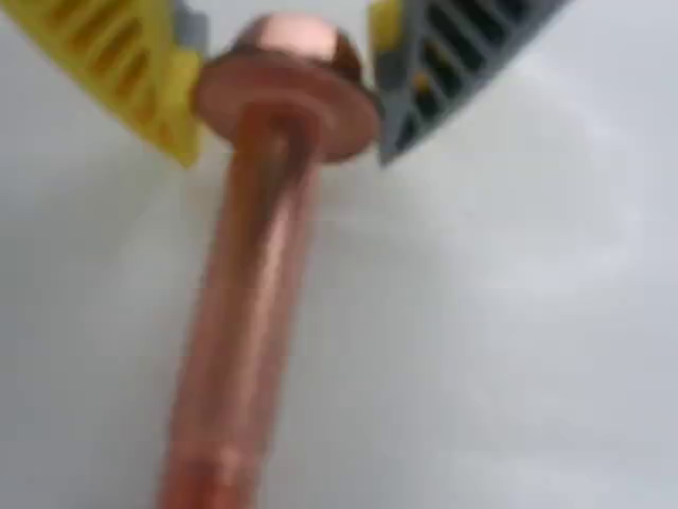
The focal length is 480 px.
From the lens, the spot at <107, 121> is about 5.2 in away.
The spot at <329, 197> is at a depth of 5.4 in.
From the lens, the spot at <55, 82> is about 5.0 in away.
